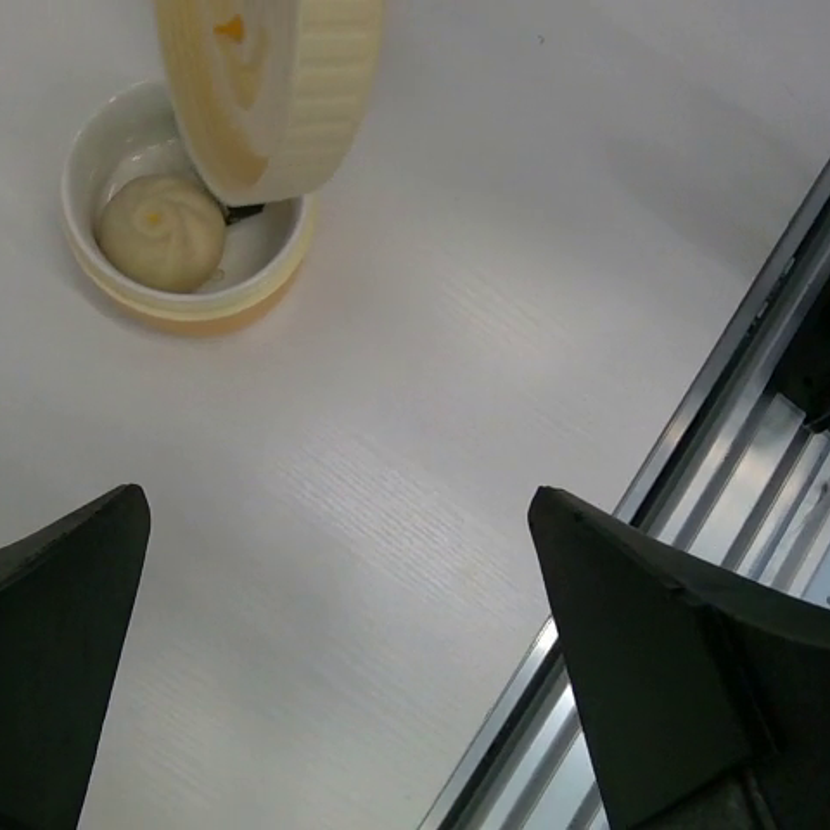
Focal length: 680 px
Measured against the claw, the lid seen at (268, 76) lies left.
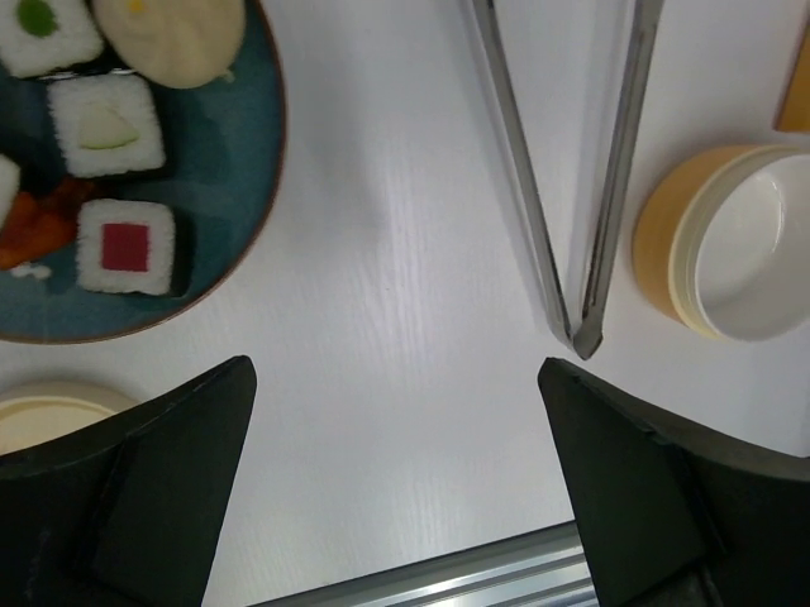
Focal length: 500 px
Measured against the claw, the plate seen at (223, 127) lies left.
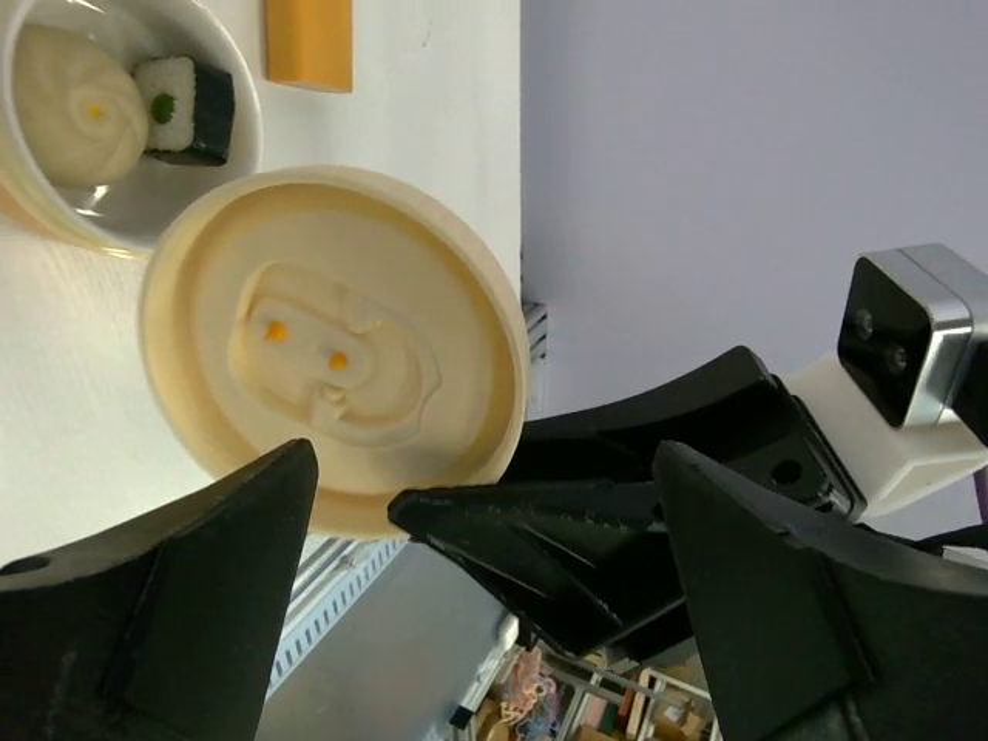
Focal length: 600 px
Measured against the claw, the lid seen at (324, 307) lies left.
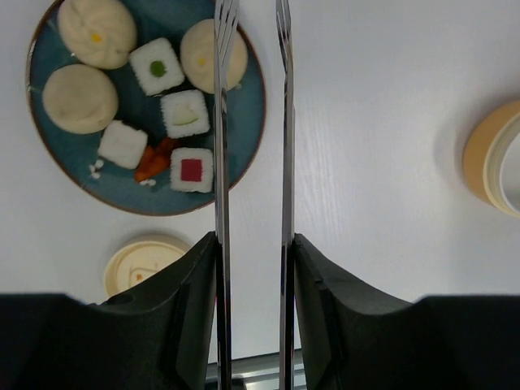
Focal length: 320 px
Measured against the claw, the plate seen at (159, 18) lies left.
